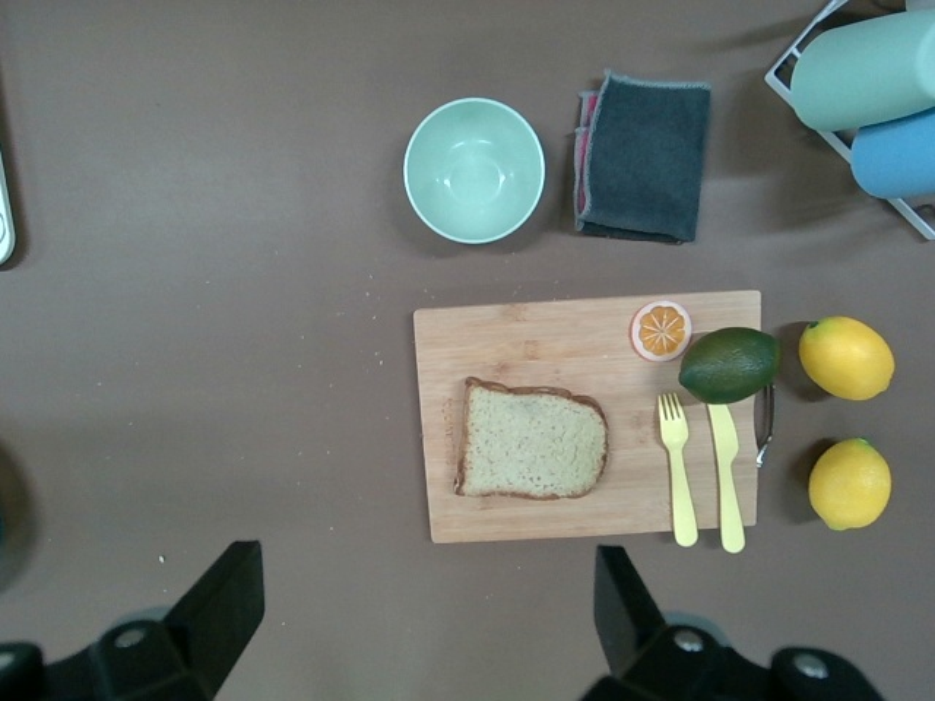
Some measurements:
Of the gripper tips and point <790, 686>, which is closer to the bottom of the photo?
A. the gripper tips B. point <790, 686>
B
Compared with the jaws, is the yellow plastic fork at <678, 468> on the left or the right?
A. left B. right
B
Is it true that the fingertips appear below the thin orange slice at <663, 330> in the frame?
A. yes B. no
A
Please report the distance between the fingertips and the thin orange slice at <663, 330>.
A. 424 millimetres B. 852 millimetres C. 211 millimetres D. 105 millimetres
A
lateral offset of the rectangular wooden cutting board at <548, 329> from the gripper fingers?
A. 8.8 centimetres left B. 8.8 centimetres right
B
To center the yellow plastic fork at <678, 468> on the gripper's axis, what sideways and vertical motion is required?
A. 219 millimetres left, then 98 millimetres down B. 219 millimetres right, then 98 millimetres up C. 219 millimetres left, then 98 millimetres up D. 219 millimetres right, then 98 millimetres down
D
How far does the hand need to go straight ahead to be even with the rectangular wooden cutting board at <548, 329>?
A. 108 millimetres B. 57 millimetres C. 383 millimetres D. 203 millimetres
C
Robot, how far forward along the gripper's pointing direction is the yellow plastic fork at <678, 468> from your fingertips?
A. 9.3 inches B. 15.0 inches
B
